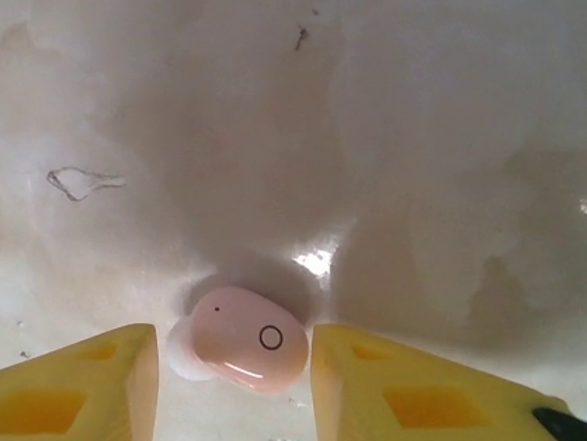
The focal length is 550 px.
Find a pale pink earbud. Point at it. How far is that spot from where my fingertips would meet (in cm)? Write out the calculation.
Where the fingertips would meet: at (235, 350), depth ≈ 9.3 cm
Pale pink earbud: at (239, 339), depth ≈ 9.5 cm
Forward = object depth - fingertip depth = 9.5 - 9.3 = 0.2 cm
Right of the fingertips ≈ 0.1 cm
Down from the fingertips ≈ -0.1 cm
Straight-line distance = √(forward² + right² + down²) = √(0.2² + 0.1² + (-0.1)²) = 0.2 cm
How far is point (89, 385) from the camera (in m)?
0.070
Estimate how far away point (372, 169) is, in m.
0.087
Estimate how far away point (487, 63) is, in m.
0.076
